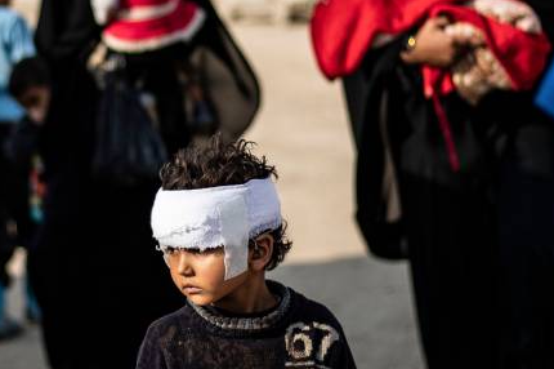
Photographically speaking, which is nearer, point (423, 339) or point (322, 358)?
point (322, 358)

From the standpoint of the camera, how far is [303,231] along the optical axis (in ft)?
29.0

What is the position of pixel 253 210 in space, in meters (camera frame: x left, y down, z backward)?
(0.04, 0.05, -2.96)

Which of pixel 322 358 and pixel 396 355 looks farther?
pixel 396 355

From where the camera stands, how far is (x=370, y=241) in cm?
507

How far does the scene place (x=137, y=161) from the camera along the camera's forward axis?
5.44 m

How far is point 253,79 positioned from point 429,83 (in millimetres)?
995

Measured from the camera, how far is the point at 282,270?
8.00m

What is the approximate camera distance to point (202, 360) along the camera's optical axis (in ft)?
9.59

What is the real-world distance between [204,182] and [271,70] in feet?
42.8

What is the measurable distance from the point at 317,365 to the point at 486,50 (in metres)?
1.85

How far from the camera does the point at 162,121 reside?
562 cm

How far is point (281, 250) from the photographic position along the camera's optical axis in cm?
307

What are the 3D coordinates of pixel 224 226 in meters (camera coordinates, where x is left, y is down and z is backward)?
(0.09, 0.08, -2.92)

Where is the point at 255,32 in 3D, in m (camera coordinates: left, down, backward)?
(0.26, -1.88, -19.92)

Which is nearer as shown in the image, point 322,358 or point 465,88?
point 322,358

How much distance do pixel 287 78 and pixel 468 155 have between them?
34.5 ft

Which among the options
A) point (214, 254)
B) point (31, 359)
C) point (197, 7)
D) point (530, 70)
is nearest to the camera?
point (214, 254)

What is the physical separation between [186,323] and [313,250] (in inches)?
212

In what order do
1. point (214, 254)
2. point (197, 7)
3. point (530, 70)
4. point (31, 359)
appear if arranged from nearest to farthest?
point (214, 254) < point (530, 70) < point (197, 7) < point (31, 359)

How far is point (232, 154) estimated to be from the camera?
9.78 feet

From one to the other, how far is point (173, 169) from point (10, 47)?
158 inches

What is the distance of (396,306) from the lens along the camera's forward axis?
7.12 metres
